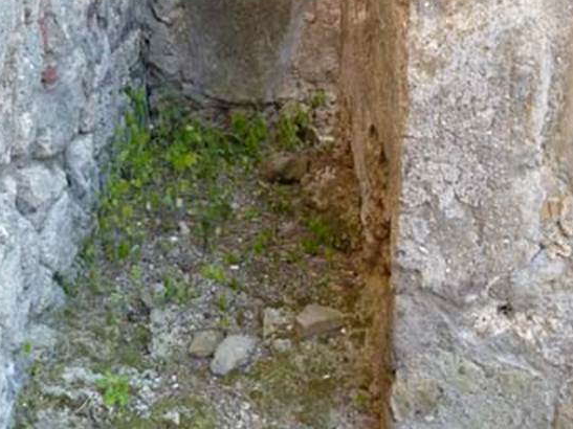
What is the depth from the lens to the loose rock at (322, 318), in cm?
183.3
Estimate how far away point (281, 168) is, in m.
2.59
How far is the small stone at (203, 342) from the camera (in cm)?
181.4
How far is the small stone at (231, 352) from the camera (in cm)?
177.1
